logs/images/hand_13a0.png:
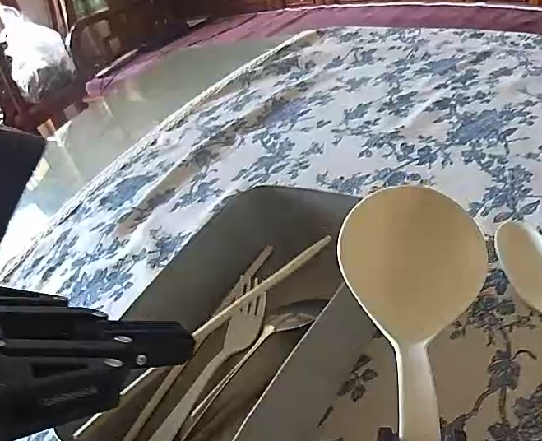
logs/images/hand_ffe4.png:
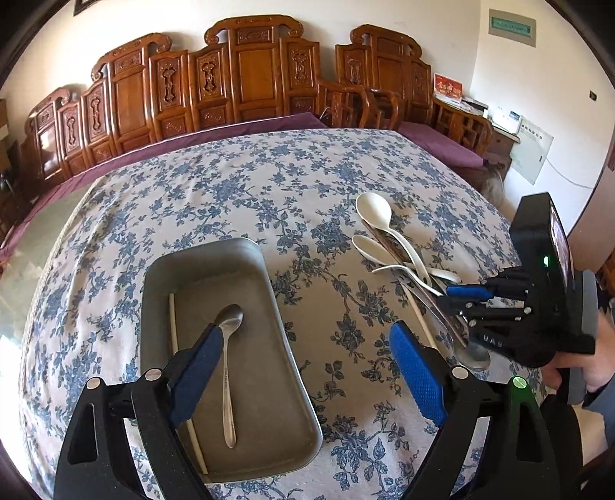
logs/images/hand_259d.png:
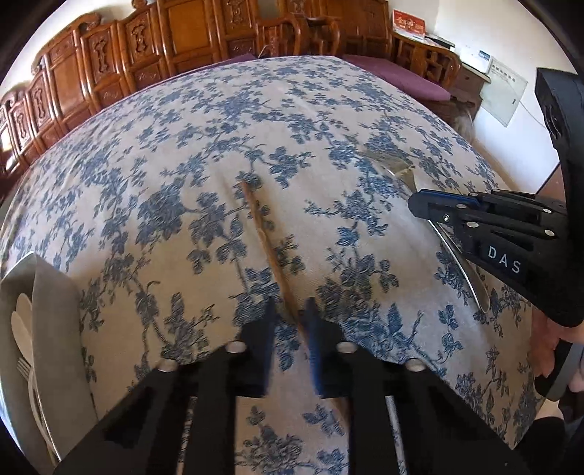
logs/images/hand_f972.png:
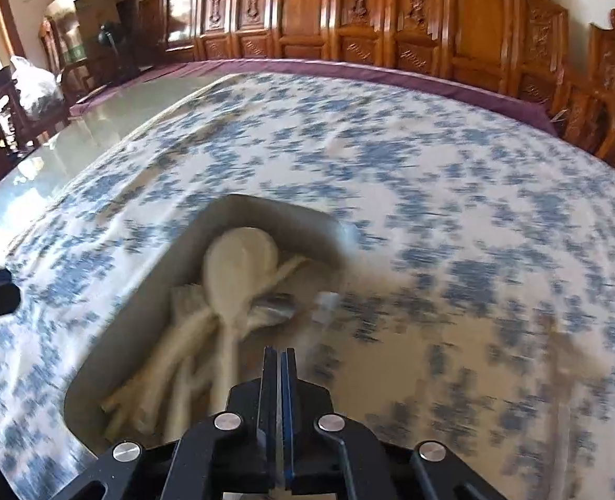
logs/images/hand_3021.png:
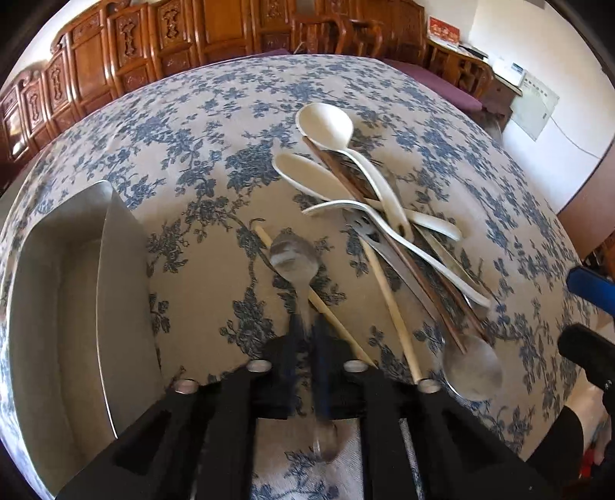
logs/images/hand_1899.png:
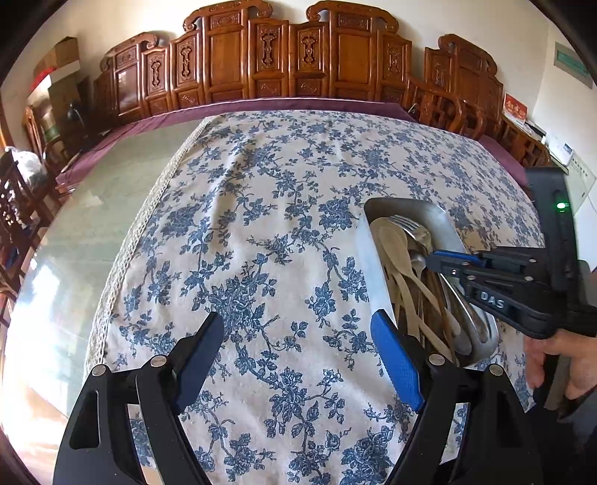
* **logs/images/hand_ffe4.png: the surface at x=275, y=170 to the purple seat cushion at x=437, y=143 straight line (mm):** 956
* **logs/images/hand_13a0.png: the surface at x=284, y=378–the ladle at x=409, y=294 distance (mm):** 82
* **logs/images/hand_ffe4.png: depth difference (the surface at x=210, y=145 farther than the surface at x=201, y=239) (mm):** 237
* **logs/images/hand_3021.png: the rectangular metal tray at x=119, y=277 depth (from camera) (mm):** 98
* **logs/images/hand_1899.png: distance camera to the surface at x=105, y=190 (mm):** 380
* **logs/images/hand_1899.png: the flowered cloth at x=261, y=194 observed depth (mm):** 346
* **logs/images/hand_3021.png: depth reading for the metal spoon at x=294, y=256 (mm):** 140
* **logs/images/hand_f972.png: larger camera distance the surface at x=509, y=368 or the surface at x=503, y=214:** surface at x=503, y=214
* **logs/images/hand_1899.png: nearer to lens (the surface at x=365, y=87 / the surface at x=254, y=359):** surface at x=254, y=359
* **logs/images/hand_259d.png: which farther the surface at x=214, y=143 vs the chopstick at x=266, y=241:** surface at x=214, y=143
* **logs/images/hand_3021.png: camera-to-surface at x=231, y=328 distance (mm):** 127
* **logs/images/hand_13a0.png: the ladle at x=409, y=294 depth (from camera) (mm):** 165
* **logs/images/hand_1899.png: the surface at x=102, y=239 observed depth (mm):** 292
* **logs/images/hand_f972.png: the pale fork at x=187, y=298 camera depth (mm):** 227
